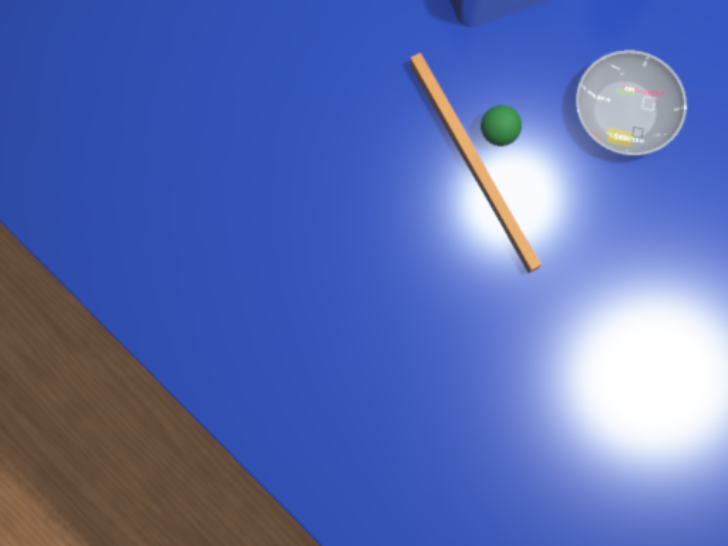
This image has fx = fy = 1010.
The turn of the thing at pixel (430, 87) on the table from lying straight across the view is 62 degrees.
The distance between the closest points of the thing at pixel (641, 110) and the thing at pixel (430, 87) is 0.101m.
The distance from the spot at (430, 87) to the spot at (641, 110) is 0.211m.
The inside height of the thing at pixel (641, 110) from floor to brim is 0.023m.
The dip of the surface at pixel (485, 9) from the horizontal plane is 90 degrees.
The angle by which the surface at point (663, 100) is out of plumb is 48 degrees.
